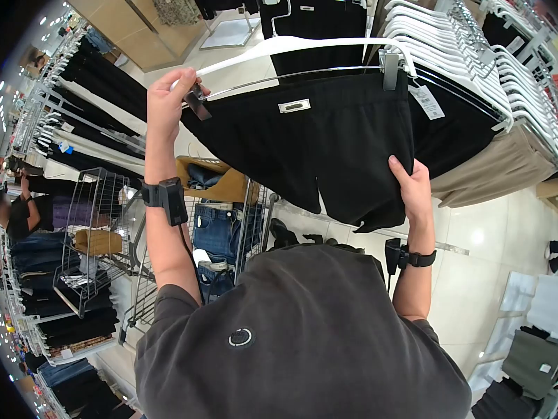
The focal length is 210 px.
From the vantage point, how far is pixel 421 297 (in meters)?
0.318

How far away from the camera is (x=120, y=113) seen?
1.136 m

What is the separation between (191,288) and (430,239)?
0.414 m

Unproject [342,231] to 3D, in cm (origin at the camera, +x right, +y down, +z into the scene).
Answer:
(45.3, 15.2, 146.9)

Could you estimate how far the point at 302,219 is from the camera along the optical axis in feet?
4.766

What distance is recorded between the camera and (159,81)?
0.743 feet

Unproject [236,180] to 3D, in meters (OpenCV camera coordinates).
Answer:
(-0.148, -0.101, 0.737)

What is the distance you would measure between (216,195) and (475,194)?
1.173 m

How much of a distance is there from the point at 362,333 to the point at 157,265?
0.316 metres

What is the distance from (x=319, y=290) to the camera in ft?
0.925

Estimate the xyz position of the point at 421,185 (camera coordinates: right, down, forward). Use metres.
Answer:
(0.230, -0.042, 0.292)

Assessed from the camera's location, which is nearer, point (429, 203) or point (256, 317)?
point (256, 317)

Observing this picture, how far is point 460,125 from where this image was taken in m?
0.401

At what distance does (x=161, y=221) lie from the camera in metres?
0.301

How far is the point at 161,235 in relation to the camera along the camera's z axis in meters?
0.299

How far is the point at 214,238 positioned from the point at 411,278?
0.792 meters

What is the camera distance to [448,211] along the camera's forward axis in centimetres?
133.8

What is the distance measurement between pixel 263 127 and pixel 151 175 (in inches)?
7.58

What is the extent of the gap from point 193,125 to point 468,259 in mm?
2147
